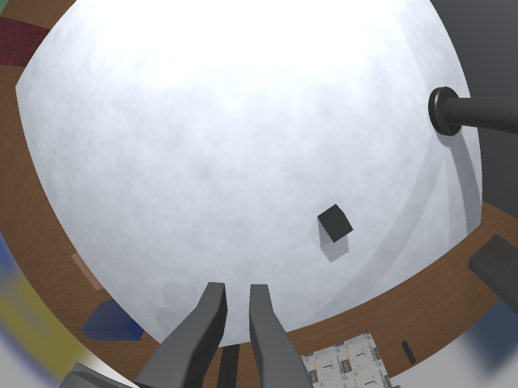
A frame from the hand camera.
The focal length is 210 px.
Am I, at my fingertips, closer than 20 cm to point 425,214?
Nope.
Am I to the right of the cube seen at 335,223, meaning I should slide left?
Nope.
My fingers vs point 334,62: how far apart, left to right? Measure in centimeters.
About 12 cm to the right, I think.
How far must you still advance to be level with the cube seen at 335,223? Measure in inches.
Roughly 7 in.
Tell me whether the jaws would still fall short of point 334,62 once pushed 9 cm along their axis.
Yep.
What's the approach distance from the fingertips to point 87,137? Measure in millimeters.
Estimated 219 mm.
